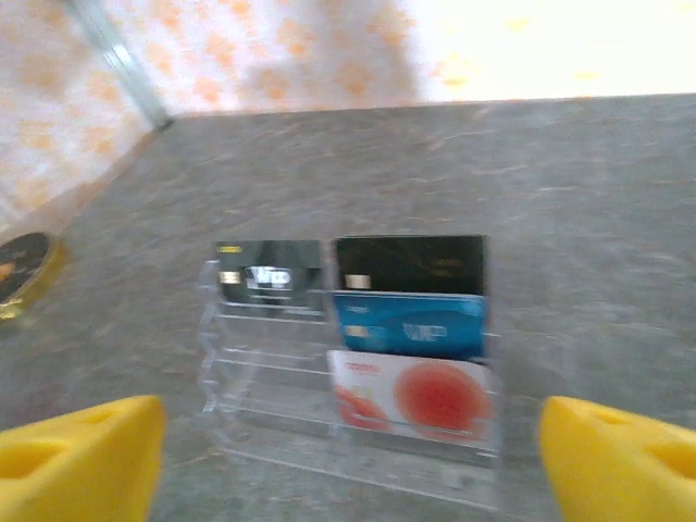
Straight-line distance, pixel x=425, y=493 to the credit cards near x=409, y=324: 10.7 cm.
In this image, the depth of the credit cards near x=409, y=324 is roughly 24.1 cm.
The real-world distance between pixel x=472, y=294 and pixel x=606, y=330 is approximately 13.1 cm.
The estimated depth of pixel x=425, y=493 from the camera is 25.6 cm.
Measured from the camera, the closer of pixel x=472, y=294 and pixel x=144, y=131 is pixel x=472, y=294.
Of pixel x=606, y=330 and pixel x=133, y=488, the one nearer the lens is pixel x=133, y=488.
